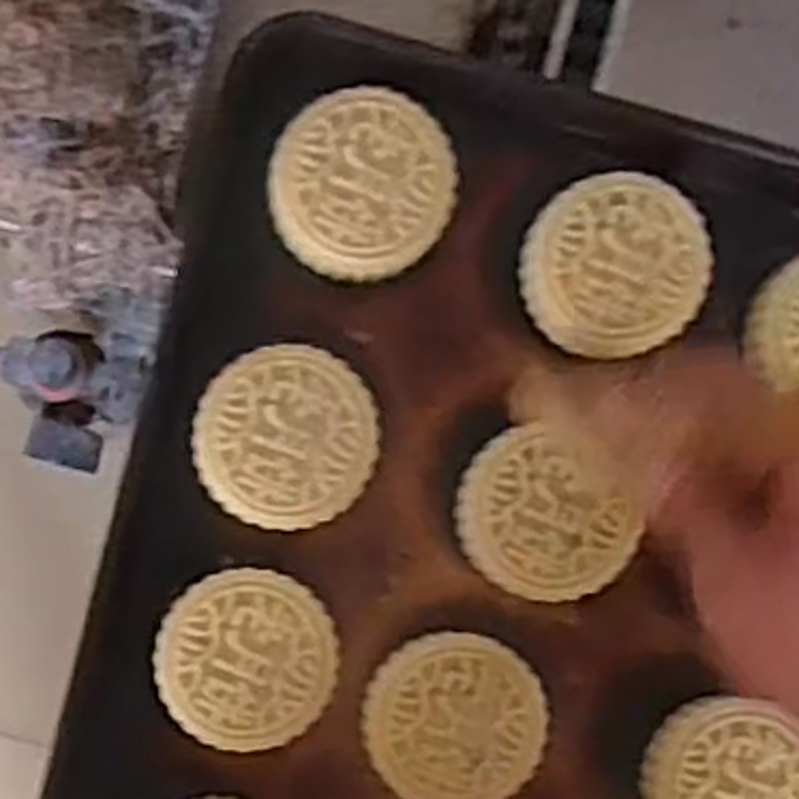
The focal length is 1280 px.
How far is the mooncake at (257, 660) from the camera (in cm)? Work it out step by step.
Edges: (152, 660), (339, 660)
Real span: about 7.5 cm
Apparent span = 339 - 152 = 187 px
Distance = focal length * real span / apparent span = 1280 * 7.5 / 187 = 51.3 cm
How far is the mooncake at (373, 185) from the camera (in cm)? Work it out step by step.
Edges: (362, 85), (362, 284)
Real span: about 7.9 cm
Apparent span = 284 - 85 = 199 px
Distance = focal length * real span / apparent span = 1280 * 7.9 / 199 = 50.8 cm
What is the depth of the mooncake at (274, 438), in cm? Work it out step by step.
Edges: (190, 437), (381, 437)
Real span: about 7.6 cm
Apparent span = 381 - 190 = 191 px
Distance = focal length * real span / apparent span = 1280 * 7.6 / 191 = 50.9 cm
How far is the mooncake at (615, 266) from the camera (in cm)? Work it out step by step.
Edges: (518, 263), (714, 263)
Real span: about 7.9 cm
Apparent span = 714 - 518 = 196 px
Distance = focal length * real span / apparent span = 1280 * 7.9 / 196 = 51.6 cm
